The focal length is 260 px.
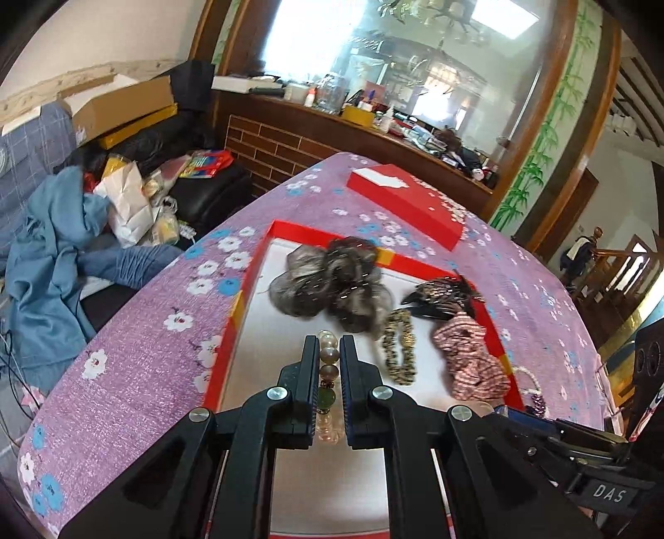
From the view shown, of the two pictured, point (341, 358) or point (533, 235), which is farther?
point (533, 235)

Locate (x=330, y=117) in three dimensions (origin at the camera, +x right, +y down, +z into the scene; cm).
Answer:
(0.2, -53.4, 73.3)

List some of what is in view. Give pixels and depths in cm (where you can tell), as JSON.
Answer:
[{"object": "grey fur scrunchie", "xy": [328, 282], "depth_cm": 17.6}, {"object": "leopard hair tie", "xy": [399, 348]}, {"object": "red lid", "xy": [407, 203], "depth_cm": 42.8}, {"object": "white floor", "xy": [266, 315], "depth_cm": 19.6}, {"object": "pearl bead bracelet", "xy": [328, 365]}, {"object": "dark beaded comb", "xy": [444, 297], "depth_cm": 23.4}]

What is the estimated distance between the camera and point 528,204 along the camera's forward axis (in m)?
0.81

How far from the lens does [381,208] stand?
44.6 centimetres

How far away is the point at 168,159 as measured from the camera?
0.70m

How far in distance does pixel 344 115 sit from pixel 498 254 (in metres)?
0.64

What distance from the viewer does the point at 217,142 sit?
98.2cm

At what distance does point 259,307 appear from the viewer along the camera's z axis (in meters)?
0.20

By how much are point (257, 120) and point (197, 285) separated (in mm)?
921

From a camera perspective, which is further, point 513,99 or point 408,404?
point 513,99

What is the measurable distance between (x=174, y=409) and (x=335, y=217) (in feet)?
1.02

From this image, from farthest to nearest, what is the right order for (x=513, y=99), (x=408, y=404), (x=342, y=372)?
(x=513, y=99) > (x=342, y=372) > (x=408, y=404)

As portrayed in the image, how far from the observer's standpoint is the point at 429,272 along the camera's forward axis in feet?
0.97

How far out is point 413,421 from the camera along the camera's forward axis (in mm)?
64

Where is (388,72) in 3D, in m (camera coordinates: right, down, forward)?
(0.230, -0.804, 0.744)

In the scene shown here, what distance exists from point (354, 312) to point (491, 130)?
100.7 centimetres

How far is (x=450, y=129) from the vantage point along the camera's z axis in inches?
29.16
